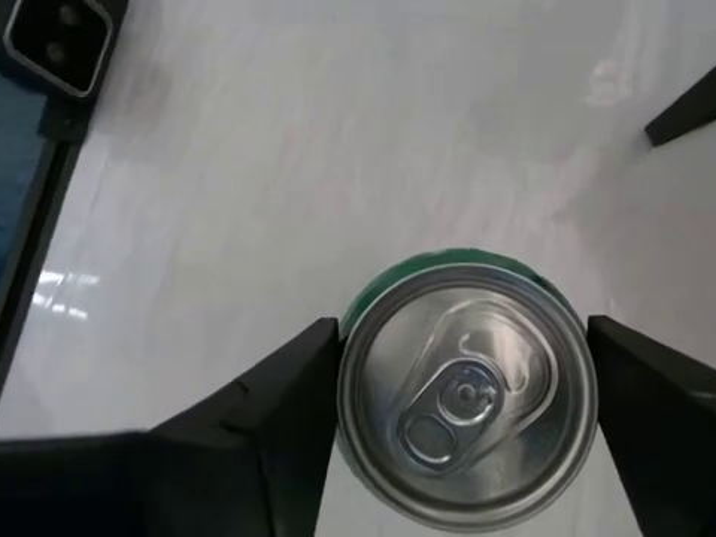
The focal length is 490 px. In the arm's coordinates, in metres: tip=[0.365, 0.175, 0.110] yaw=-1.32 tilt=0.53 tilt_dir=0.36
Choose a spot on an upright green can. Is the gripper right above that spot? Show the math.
Upright green can: at (469, 393)
Going straight down, the gripper lands at: (464, 350)
Gap right in the image ≈ 0.001 m
Gap up in the image ≈ -0.008 m
Image right, in the arm's axes = (cos(yaw), sin(yaw)) = (cos(-1.32), sin(-1.32)) = (0.248, -0.969)
Image up, in the arm's axes = (-sin(yaw), cos(yaw)) = (0.969, 0.248)
Move = gap right × image right + gap up × image up = 0.001 × (0.248, -0.969) + (-0.008) × (0.969, 0.248) = (-0.008, -0.003) m
Target = tip + move = (0.365, 0.175) + (-0.008, -0.003) = (0.357, 0.172) m
Distance to move = √((-0.008)² + (-0.003)²) = 0.009 m
Lined up (within 0.02 m)? 0.009 < 0.02, so yes
